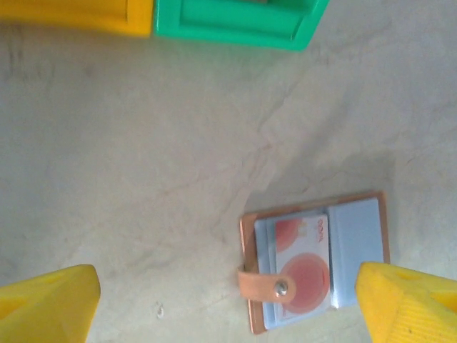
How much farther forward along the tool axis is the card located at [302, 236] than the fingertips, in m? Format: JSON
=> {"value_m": 0.128}
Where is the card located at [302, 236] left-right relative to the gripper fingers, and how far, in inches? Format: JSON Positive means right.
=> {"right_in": 2.7}
